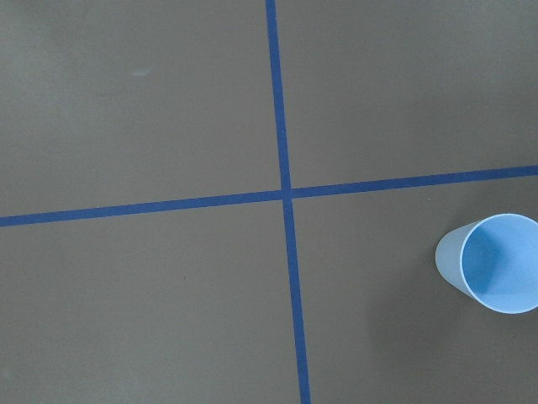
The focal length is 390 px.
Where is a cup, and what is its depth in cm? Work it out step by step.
Location: (486, 257)
Edges: (486, 218), (486, 306)
Size in the image = 306 - 218 = 88 px
Real size ≈ 8.3 cm
Depth = focal length · real size / size in the image = 390 · 8.3 / 88 = 36.8 cm
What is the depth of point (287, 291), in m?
0.40
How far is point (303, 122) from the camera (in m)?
0.40
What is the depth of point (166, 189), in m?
0.40
